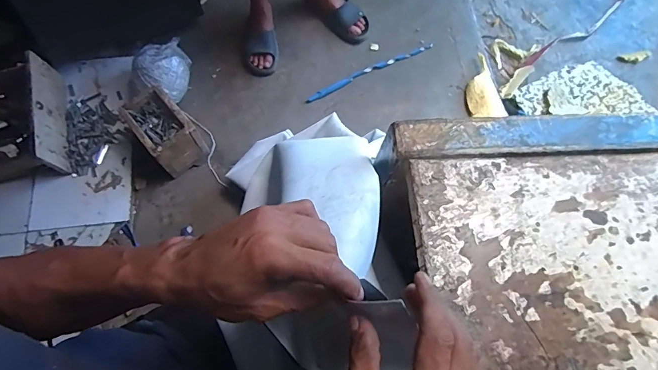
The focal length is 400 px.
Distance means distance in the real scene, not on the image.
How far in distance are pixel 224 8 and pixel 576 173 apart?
1.31 meters

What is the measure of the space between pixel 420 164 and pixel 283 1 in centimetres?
123.1

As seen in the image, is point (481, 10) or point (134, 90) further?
point (481, 10)

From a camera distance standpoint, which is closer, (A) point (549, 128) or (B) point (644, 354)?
(B) point (644, 354)

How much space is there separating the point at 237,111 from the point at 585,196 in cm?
106.6

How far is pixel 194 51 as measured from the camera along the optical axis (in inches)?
54.15

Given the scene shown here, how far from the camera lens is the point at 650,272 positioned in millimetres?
458

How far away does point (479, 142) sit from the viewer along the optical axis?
1.615 feet

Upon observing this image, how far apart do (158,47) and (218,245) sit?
3.681 ft

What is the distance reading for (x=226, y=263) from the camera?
0.27 metres

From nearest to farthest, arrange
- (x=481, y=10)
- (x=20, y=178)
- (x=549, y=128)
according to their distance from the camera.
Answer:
(x=549, y=128)
(x=20, y=178)
(x=481, y=10)

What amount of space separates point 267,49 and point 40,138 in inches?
28.22

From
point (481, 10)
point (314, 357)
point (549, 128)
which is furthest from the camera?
point (481, 10)

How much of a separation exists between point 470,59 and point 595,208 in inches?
41.30

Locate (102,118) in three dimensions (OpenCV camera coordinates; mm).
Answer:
(-714, -210, 1242)

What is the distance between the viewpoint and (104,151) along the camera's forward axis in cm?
120.5

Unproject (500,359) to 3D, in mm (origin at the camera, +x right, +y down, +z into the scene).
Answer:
(174, 177, 411)

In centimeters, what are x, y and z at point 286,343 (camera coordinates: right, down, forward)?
(-4.2, 15.6, 39.0)

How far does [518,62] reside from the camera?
5.126 feet

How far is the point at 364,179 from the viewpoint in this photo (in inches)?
18.58

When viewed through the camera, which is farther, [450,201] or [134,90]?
[134,90]

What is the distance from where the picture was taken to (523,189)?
0.48 meters

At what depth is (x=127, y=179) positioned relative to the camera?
118.2 centimetres
